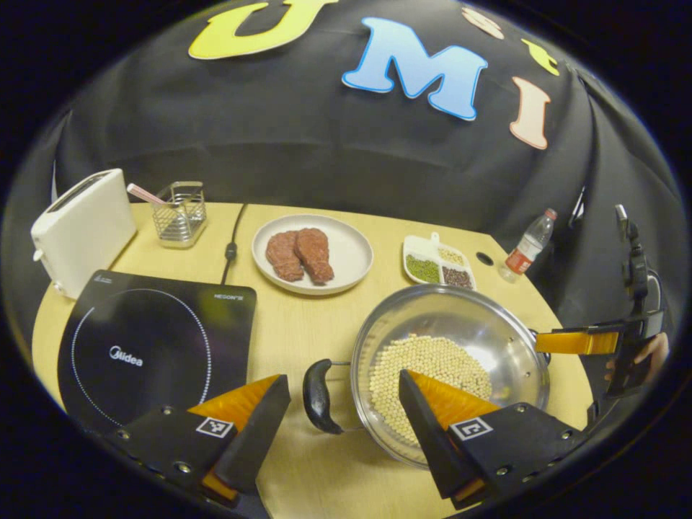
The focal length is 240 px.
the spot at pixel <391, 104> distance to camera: 43cm
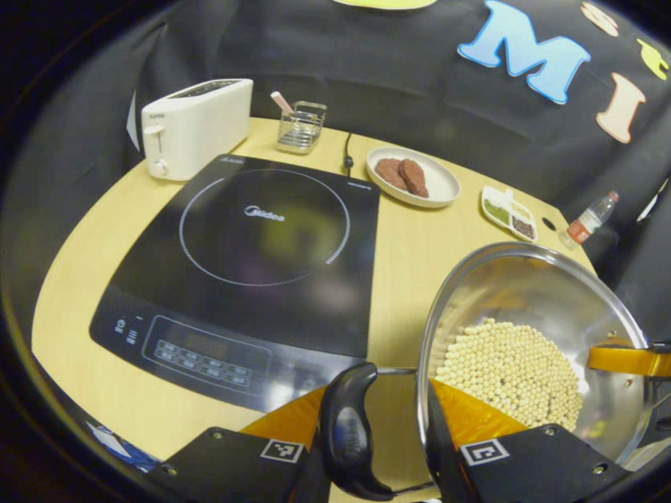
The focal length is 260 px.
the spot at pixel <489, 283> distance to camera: 19cm
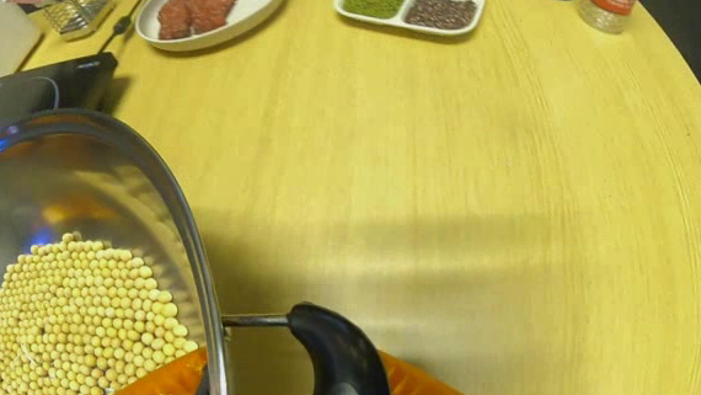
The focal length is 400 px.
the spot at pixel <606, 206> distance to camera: 25cm
